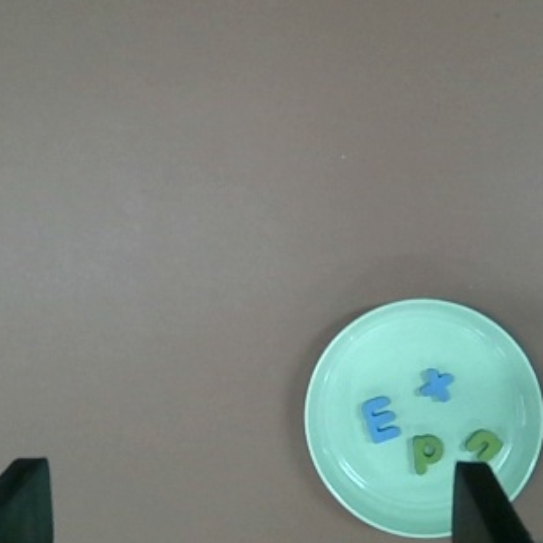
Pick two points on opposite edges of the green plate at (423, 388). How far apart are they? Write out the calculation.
Physical size ≈ 20.0 cm
Edges: (319, 475), (524, 356)
Apparent size = √((524 - 319)² + (475 - 356)²) = 237 px
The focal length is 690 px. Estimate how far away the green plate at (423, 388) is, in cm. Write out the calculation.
Depth = focal length × physical size / apparent size = 690 × 20.0 / 237 = 58.2 cm
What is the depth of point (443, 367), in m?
0.596
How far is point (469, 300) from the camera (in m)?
0.603
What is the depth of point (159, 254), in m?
0.616
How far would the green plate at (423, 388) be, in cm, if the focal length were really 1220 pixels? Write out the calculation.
Depth = focal length × physical size / apparent size = 1220 × 20.0 / 237 = 103.0 cm
